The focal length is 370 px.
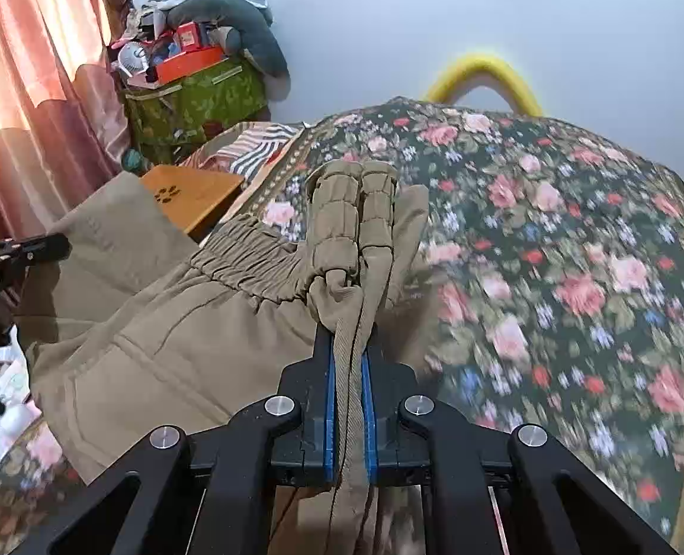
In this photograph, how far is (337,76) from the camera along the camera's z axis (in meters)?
1.39

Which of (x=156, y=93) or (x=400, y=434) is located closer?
(x=400, y=434)

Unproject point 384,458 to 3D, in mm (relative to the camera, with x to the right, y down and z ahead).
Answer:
(8, 36, 67)

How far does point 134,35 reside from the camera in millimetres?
1302

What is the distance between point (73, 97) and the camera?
1.17 metres

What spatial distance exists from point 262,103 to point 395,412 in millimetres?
1760

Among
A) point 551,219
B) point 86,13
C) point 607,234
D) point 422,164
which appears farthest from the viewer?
point 86,13

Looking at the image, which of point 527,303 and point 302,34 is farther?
point 302,34

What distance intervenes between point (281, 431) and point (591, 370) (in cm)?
34.5

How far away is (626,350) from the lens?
0.29 metres

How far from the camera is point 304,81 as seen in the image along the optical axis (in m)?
1.48

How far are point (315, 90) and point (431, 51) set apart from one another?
0.57m

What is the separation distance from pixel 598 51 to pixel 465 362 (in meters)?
1.23

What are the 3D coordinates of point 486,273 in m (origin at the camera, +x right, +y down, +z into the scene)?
(0.155, -0.003, 0.374)

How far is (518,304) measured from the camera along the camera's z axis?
1.119 ft

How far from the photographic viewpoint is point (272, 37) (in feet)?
4.25

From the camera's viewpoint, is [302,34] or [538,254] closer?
[538,254]

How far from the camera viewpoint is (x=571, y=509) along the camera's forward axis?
0.05m

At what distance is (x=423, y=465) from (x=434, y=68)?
4.650ft

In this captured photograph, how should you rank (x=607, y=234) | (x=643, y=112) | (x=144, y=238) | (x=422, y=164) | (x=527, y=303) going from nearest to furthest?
(x=144, y=238)
(x=527, y=303)
(x=607, y=234)
(x=422, y=164)
(x=643, y=112)

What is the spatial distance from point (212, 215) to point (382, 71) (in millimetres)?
1002

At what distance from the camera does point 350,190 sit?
5.86 inches

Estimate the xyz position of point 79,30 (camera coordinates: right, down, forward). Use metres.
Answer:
(-1.262, -1.134, 1.093)
